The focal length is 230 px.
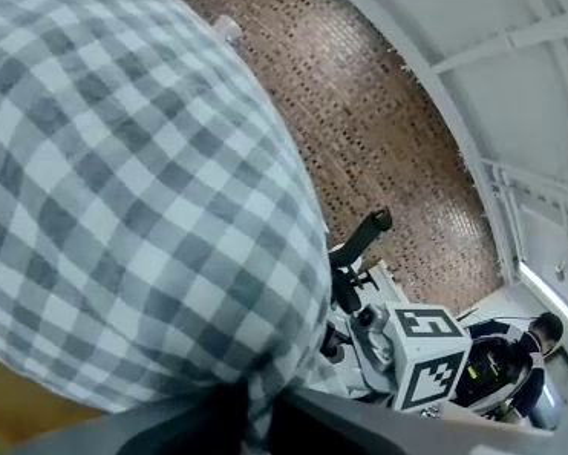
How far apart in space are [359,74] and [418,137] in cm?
102.5

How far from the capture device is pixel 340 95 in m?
2.589

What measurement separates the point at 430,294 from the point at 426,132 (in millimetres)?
2611

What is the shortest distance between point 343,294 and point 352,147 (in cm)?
179.1

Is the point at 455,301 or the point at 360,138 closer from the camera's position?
the point at 360,138

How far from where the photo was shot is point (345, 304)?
1882 millimetres

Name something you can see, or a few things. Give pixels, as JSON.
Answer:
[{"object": "pillowcase", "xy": [63, 169]}]

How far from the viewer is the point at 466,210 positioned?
3.089 metres

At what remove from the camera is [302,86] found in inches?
100.31

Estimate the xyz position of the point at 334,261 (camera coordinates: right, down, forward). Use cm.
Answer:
(46.2, 29.7, 210.3)

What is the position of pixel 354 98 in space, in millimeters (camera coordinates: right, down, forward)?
(815, -1494, 2601)

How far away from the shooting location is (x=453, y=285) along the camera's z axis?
3.595m

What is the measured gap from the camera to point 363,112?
2.653m

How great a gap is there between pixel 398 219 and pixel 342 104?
1.643 meters

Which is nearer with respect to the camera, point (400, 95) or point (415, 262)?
point (400, 95)

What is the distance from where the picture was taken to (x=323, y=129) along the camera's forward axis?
2724 millimetres

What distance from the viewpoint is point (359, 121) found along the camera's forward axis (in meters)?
2.692
